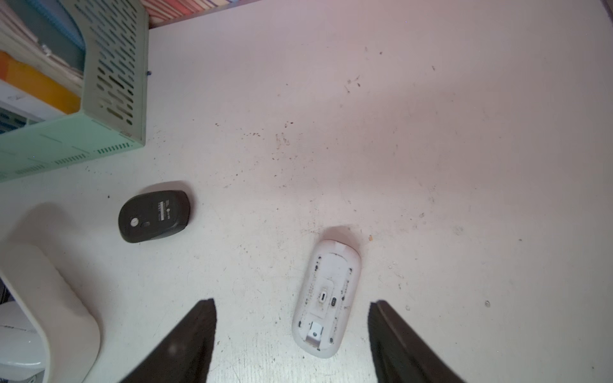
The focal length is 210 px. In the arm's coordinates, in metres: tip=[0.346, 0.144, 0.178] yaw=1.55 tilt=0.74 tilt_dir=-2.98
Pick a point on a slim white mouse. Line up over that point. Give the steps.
Slim white mouse: pixel (326, 296)
Where the gripper would land: (318, 277)
Offset right in the image ≈ 0.007 m
Offset up in the image ≈ -0.017 m
Image right, in the arm's axes = (cos(yaw), sin(yaw)) = (cos(1.55), sin(1.55)) = (0.021, 1.000)
Image up, in the arm's axes = (-sin(yaw), cos(yaw)) = (-1.000, 0.021)
Move = offset right × image right + offset up × image up = 0.007 × (0.021, 1.000) + (-0.017) × (-1.000, 0.021) = (0.017, 0.007) m
New position = tip + move = (0.346, 0.144) + (0.017, 0.007) = (0.363, 0.151) m
Distance to move = √(0.017² + 0.007²) = 0.018 m
Lined up to begin with (within 0.02 m)? 0.018 < 0.02, so yes
